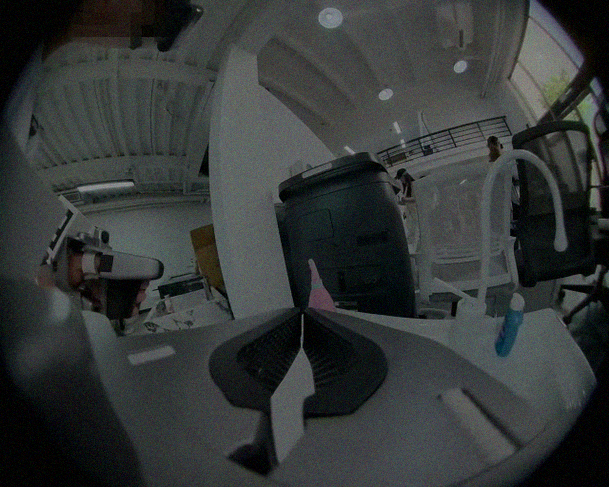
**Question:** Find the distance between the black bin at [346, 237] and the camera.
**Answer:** 21.8 inches

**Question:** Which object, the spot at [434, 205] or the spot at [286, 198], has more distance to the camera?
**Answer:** the spot at [286, 198]

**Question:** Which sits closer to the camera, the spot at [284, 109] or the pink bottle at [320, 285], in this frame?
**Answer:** the pink bottle at [320, 285]

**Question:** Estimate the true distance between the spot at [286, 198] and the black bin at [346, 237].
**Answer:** 13.7 inches

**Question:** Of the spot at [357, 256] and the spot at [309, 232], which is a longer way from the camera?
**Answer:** the spot at [309, 232]

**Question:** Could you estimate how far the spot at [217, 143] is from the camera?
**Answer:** 19.8 inches

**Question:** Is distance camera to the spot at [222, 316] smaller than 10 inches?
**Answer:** no

